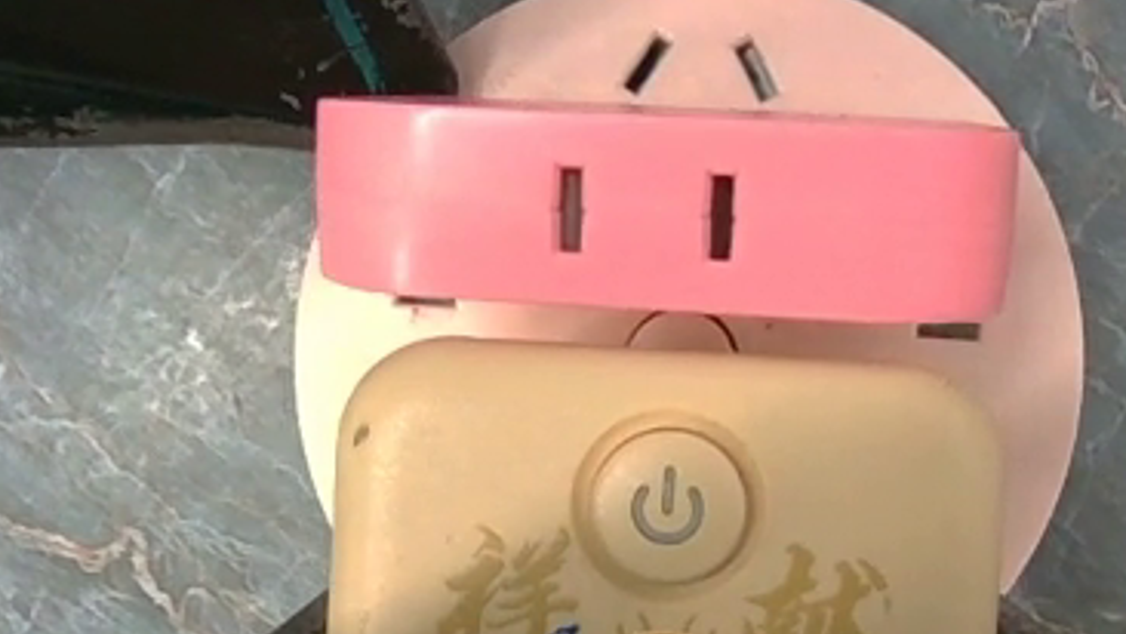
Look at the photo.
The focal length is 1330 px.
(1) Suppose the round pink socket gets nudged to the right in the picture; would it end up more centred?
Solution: no
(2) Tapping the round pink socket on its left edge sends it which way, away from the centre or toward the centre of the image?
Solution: away from the centre
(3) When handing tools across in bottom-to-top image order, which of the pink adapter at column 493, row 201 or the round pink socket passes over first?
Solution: the pink adapter
